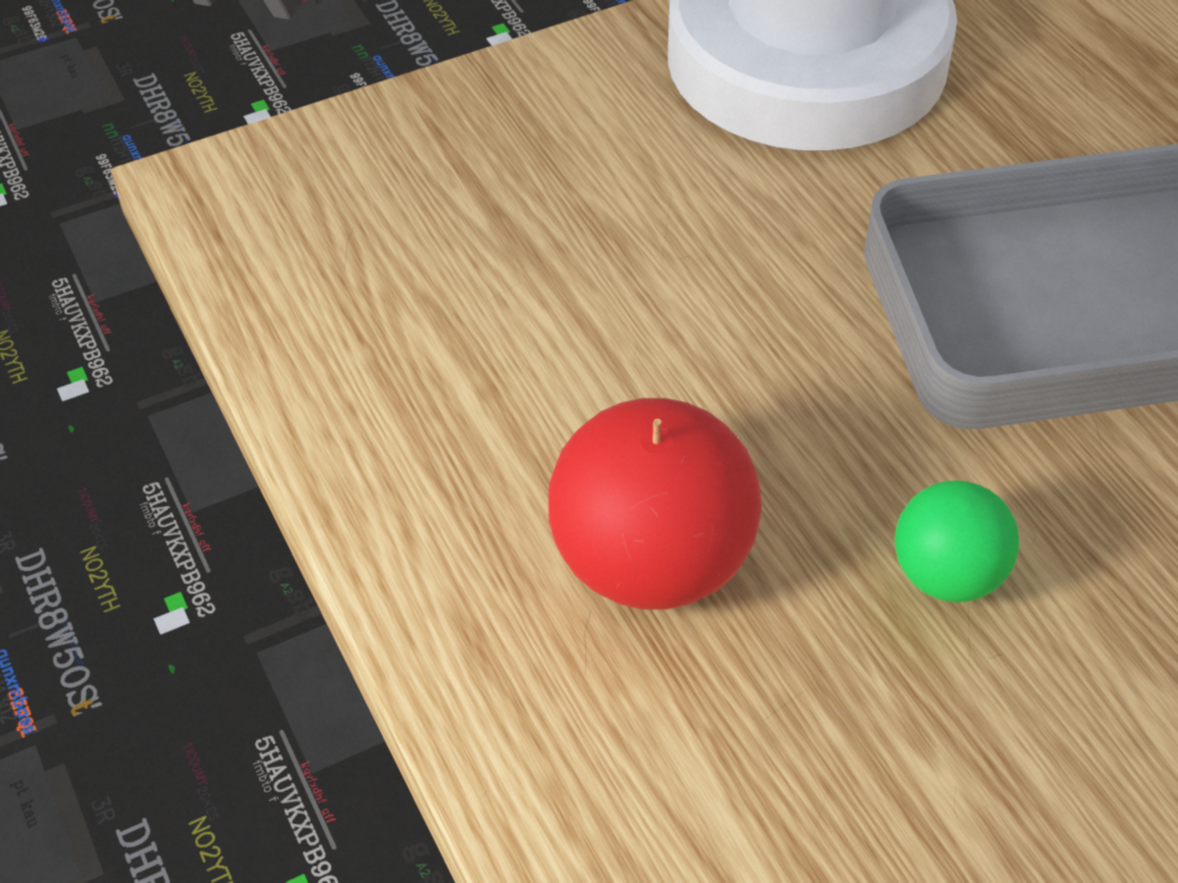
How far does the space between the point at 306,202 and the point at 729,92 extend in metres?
0.191

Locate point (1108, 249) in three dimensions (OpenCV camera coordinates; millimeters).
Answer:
(219, -81, 718)

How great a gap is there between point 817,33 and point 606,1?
162.1 centimetres

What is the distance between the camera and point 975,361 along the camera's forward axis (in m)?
0.678

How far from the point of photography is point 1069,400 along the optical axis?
2.152ft

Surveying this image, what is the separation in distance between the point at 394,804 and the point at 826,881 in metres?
1.058

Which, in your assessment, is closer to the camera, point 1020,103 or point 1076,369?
point 1076,369

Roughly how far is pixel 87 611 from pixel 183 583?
9.5 cm

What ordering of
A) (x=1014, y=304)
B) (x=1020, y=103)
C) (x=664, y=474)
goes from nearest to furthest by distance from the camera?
(x=664, y=474) < (x=1014, y=304) < (x=1020, y=103)

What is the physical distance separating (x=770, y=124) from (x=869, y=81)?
0.152 feet

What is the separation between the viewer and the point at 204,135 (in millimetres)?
2137

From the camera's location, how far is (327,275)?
0.715 metres

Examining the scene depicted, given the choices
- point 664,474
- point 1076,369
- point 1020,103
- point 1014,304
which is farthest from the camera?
point 1020,103

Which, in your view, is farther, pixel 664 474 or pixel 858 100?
pixel 858 100

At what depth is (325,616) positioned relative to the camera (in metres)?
0.635

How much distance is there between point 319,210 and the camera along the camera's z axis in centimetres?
74.0

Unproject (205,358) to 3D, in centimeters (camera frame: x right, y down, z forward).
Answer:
(-15.5, -3.3, 68.8)

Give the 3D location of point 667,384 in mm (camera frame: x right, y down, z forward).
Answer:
(31, -23, 676)

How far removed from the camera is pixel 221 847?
1526mm

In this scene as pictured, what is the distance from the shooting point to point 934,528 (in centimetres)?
58.3

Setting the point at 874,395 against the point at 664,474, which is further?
the point at 874,395

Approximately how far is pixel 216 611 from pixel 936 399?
1159 mm

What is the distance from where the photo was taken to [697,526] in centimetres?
56.1
